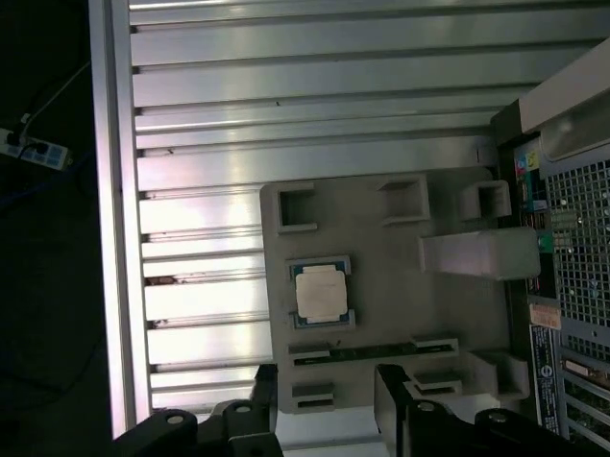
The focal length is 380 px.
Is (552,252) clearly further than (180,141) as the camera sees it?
No

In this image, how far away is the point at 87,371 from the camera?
42.87 inches

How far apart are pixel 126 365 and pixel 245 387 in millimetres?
107

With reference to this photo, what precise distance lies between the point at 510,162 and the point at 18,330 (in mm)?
1309

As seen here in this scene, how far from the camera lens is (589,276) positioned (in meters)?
0.263

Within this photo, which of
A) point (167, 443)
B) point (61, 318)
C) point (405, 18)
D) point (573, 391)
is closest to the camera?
point (167, 443)

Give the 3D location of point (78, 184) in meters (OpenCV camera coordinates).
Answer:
(-0.662, -0.128, 1.102)

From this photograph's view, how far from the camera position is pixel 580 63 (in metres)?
0.237

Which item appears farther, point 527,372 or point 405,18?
point 405,18

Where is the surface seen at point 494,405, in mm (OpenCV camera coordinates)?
(173, 162, 343)

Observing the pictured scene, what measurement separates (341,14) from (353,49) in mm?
35

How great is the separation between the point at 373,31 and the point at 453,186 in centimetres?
16.3

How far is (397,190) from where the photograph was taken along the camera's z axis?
1.119ft

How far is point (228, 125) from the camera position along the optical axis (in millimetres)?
349

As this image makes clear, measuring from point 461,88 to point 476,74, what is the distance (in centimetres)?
2.0

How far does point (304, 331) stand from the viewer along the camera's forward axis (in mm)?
325

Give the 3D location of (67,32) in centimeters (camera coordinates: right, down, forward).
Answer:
(-70.5, -58.4, 112.5)

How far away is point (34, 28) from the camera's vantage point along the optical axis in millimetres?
1124

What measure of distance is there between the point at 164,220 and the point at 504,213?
0.958 feet

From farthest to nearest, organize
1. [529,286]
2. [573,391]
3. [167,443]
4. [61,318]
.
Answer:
[61,318]
[529,286]
[573,391]
[167,443]

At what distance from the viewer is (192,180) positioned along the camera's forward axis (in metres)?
0.345

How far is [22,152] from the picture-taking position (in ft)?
3.498
